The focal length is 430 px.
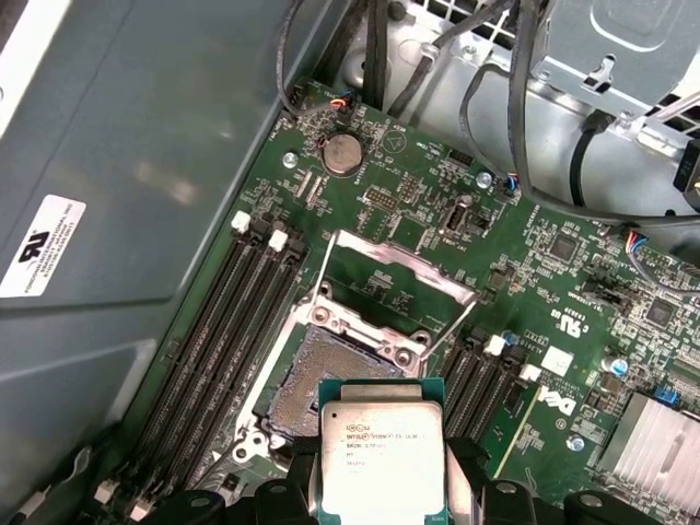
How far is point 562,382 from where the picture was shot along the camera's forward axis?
218 millimetres

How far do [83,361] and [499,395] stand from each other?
0.609ft

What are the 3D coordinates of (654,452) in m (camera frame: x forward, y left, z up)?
(0.204, -0.146, -0.088)

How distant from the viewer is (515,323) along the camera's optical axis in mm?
219

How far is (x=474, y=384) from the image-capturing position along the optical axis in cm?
21.4

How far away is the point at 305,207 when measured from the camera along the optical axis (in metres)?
0.225

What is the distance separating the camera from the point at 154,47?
0.120m

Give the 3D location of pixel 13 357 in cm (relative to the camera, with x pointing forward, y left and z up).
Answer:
(12.7, 10.0, -2.6)

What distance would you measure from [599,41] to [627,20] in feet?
0.036

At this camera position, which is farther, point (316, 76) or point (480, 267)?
point (316, 76)

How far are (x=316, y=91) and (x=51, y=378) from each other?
17.6 cm

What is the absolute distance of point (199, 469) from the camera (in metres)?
0.222

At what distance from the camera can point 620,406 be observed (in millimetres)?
216

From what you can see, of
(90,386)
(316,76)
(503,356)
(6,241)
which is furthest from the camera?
(316,76)

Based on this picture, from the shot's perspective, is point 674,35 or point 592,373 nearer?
point 674,35

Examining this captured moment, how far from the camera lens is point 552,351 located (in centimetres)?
21.8

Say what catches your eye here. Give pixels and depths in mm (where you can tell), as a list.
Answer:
- socket [327,377]
- metal cover [405,260]: 220 mm
- chip [381,459]: 139 mm

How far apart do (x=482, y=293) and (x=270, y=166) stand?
128 millimetres
